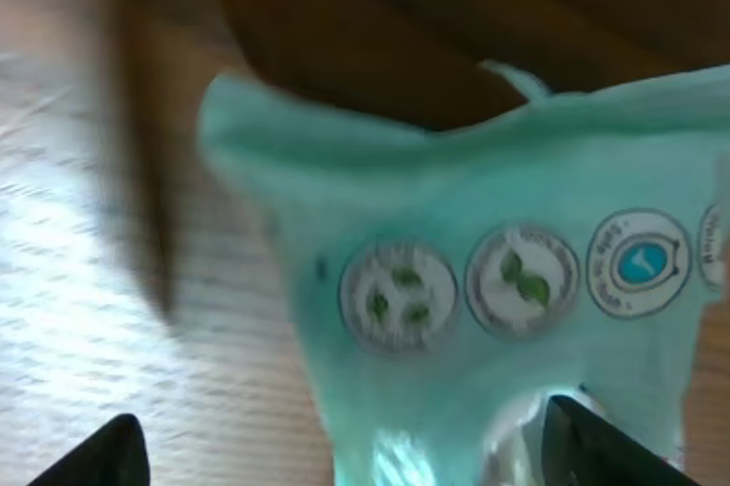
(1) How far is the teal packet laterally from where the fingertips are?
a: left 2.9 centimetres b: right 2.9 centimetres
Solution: b
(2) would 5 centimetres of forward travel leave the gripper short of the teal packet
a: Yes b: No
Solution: b
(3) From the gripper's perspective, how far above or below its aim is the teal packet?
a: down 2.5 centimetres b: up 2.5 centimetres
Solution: b
